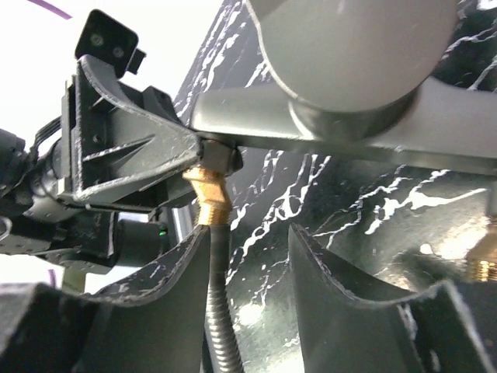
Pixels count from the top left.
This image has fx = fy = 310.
(1) Is the hose located at 225,353 left or right of the robot hand?
A) right
B) left
Solution: B)
(2) In the left-right direction, how far is the brass fitting located at 207,182 from the fingers?
A) left: 0.9 inches
B) right: 0.9 inches
Solution: A)
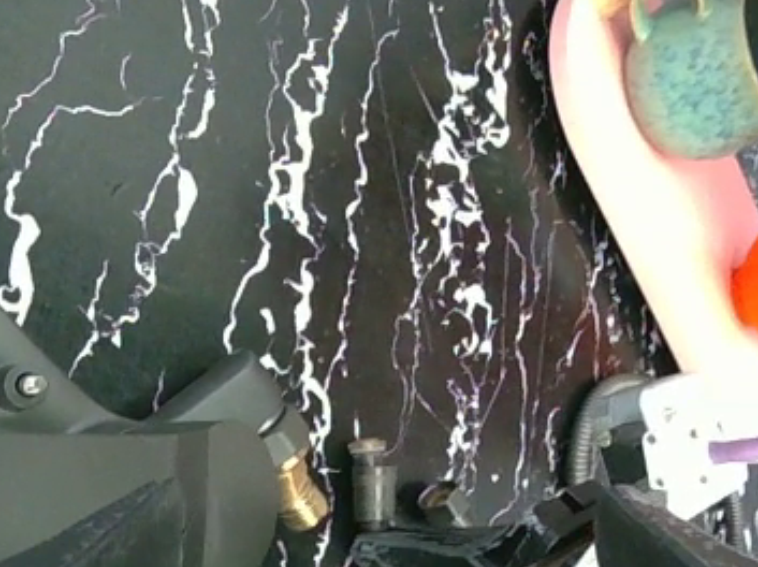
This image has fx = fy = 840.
(3) Is the brass threaded fitting located at 301,499 left or right of the robot hand?
A) left
B) right
Solution: A)
